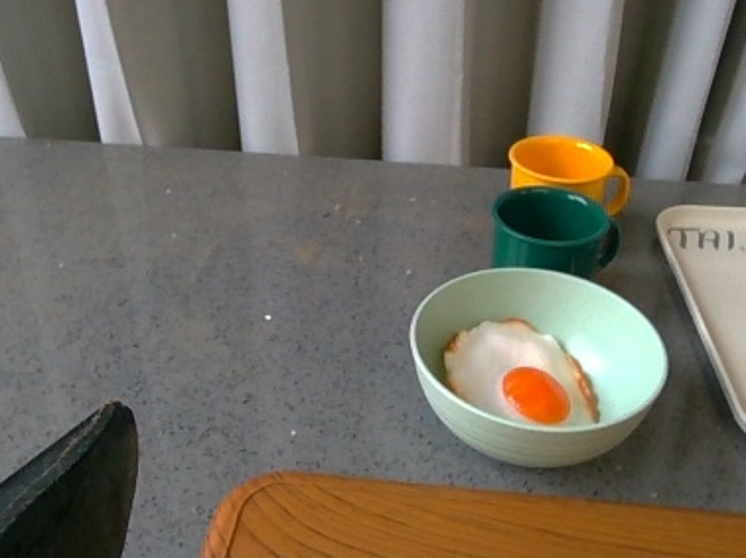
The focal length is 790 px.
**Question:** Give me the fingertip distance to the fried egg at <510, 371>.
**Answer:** I'd put it at 0.324 m.

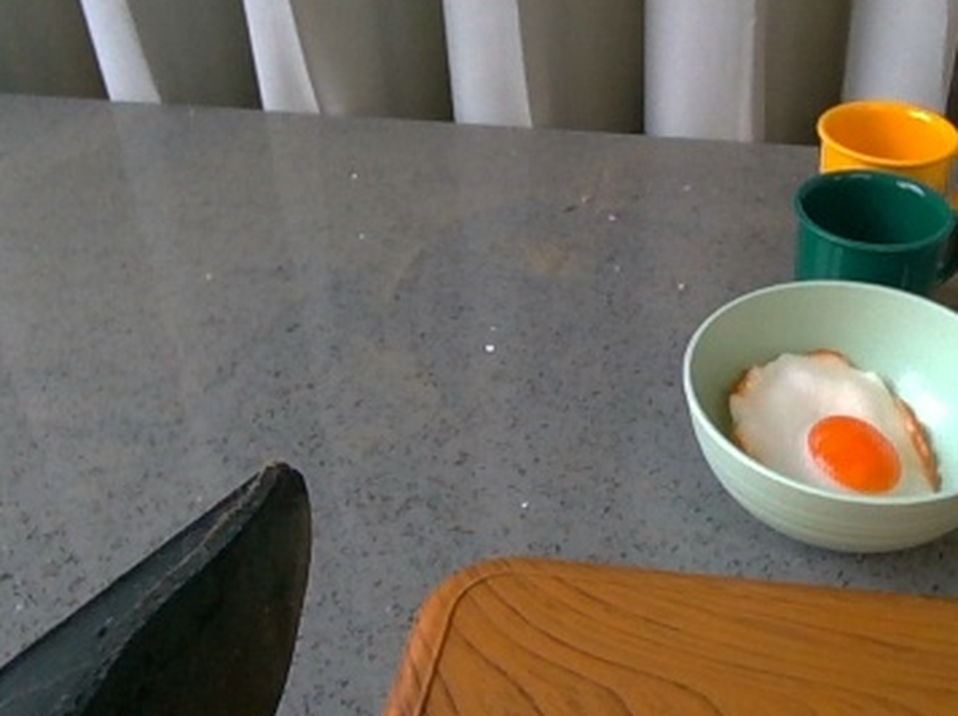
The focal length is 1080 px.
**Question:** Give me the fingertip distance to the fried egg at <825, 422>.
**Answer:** I'd put it at 0.324 m.

